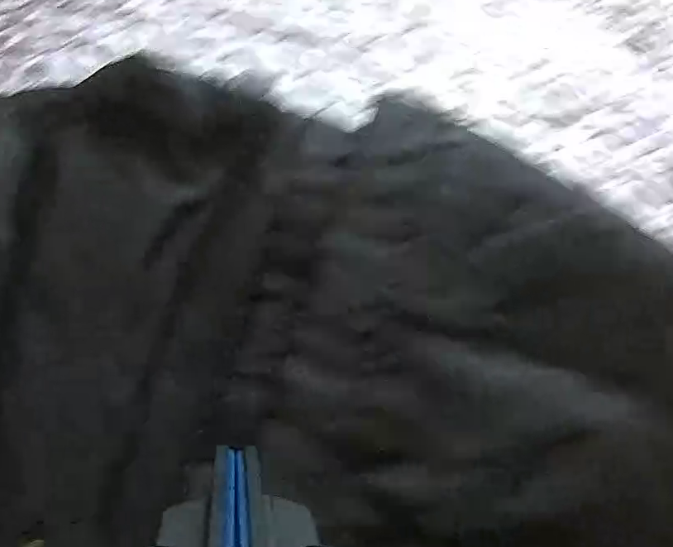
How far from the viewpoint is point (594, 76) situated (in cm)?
33.7

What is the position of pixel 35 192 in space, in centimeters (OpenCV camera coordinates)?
(-12.3, -3.8, 18.5)

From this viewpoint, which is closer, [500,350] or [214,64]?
[500,350]

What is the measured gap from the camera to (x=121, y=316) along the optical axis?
0.169 meters

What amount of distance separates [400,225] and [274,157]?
0.184 feet

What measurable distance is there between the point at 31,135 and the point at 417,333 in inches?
7.34

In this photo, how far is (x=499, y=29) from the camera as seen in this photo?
33.8 centimetres

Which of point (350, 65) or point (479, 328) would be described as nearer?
point (479, 328)

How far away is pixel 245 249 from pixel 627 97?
334mm

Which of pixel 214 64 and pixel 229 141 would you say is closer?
pixel 229 141

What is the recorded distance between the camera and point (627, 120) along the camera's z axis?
1.050 ft

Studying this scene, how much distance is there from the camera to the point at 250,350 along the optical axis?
0.173 meters

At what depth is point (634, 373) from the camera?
0.624 ft

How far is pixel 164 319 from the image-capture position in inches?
6.73

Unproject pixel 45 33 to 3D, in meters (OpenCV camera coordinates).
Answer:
(-0.189, -0.176, 0.284)

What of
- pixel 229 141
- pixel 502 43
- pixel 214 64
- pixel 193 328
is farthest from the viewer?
pixel 502 43

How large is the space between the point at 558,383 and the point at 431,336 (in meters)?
0.057

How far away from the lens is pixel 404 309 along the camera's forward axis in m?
0.187

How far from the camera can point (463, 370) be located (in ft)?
0.593

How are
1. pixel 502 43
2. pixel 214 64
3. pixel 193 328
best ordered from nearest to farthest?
pixel 193 328
pixel 214 64
pixel 502 43

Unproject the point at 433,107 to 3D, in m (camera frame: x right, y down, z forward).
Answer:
(0.060, -0.097, 0.286)

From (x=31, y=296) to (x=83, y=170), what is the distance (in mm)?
58

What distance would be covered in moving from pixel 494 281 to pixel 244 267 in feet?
0.321
